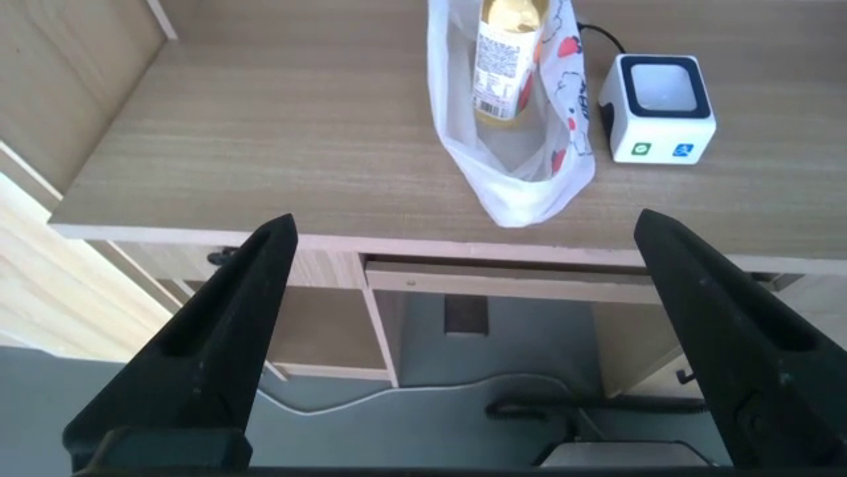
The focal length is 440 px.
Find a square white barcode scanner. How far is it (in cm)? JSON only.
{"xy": [662, 106], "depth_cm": 47.6}
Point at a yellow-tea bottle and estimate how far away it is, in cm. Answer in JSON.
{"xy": [503, 53], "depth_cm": 45.8}
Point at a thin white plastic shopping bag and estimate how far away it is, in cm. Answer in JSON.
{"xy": [530, 186], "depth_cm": 37.9}
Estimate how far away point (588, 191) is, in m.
0.490
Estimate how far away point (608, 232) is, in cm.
45.9
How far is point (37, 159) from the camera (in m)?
0.474
